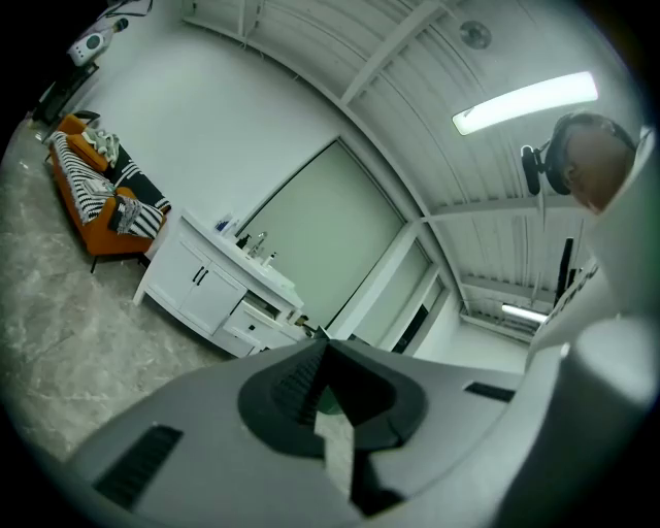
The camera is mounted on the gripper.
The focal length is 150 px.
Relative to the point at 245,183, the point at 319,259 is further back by 55 cm.
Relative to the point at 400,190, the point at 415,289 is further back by 58 cm.
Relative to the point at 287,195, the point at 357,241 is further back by 38 cm.
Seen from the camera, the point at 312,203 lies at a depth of 167 cm.
